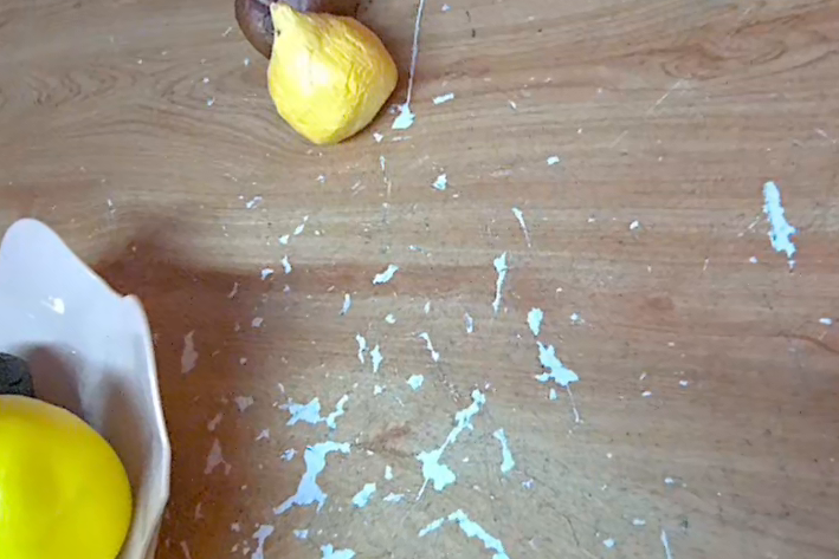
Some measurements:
Input: Which way should the large lemon at pixel <10, 494> slide to get closer to the centre of the photo, right or left?
Output: Right.
Input: Which way in the image would the yellow fruit at pixel <333, 76> need to slide to cover the large lemon at pixel <10, 494>, right or left?
Output: Left.
Input: Zoomed in at the bottom of this image and scrolling up, which of the large lemon at pixel <10, 494> or the yellow fruit at pixel <333, 76> comes into view first?
Output: The large lemon.
